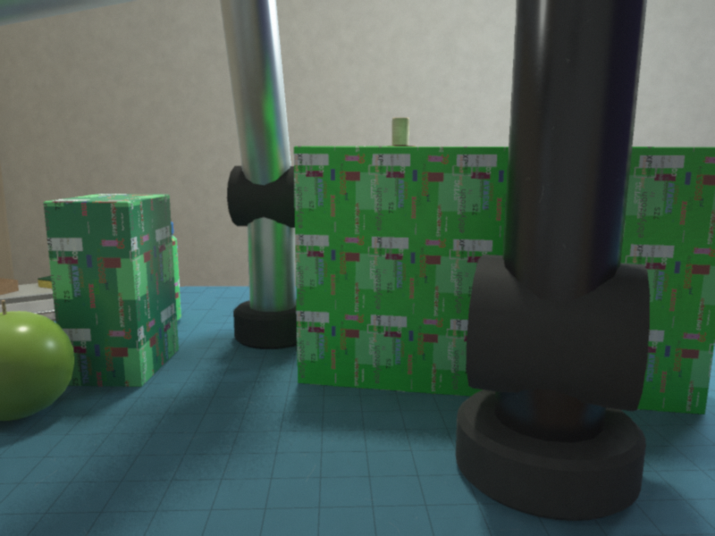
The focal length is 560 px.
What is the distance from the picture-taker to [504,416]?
0.325 meters

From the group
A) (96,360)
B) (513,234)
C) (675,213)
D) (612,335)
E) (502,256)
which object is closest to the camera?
(612,335)

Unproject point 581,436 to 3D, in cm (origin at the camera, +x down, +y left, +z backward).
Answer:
(9.3, -12.3, -30.8)

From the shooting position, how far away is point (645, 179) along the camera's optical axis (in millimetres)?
394

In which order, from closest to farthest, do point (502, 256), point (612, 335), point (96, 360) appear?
point (612, 335), point (502, 256), point (96, 360)

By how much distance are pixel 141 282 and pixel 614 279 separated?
1.162ft

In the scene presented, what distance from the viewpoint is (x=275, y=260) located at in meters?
0.553

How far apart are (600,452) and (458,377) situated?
0.157 meters

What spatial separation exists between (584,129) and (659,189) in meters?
0.160

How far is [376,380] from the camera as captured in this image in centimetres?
45.9

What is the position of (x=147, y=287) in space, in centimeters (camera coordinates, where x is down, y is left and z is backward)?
(1.6, 17.7, -47.2)

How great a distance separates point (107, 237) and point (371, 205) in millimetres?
208

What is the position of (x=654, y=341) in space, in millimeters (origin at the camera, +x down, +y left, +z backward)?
(55, -220, -414)

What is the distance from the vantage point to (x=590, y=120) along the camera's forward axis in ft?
0.889

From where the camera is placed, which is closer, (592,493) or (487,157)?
(592,493)

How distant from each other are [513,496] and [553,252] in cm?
13.2

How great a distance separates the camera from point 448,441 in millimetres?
378

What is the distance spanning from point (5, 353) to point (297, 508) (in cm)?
22.6

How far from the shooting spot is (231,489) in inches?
12.67

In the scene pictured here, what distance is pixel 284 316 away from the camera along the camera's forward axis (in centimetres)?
55.2

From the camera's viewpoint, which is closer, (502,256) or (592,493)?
(592,493)

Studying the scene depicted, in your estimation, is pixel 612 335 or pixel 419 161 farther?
pixel 419 161

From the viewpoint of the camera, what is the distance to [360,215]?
435 mm
